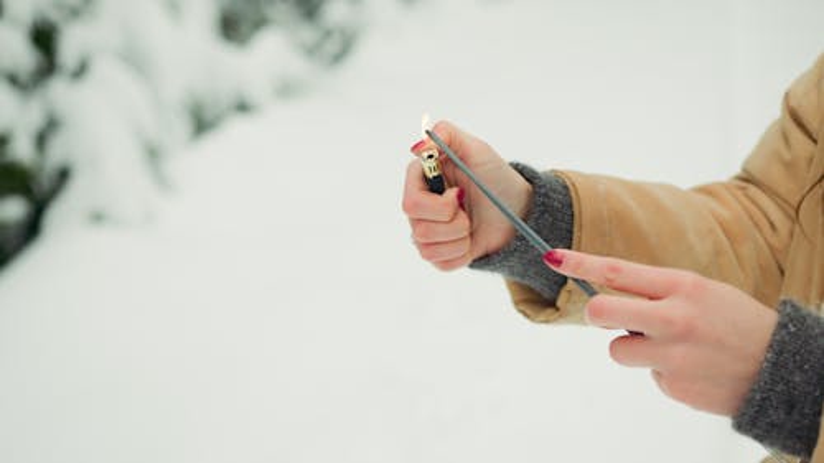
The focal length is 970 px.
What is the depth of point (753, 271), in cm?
74.6
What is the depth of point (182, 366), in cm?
95.9
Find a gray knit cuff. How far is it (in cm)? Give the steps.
Pixel: (546, 226)
Edges: (523, 282), (554, 175)
Size in pixels = √((554 - 523)² + (282 - 175)²) = 111 px
Physical size ≈ 8.1 cm
Depth = focal length × physical size / size in pixels = 970 × 8.1 / 111 = 70.8 cm
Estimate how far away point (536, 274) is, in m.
0.71
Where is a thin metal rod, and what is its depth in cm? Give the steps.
Pixel: (505, 210)
Edges: (427, 130), (592, 295)
Size in pixels = √((592 - 427)² + (295 - 130)²) = 233 px
Physical size ≈ 13.5 cm
Depth = focal length × physical size / size in pixels = 970 × 13.5 / 233 = 56.2 cm
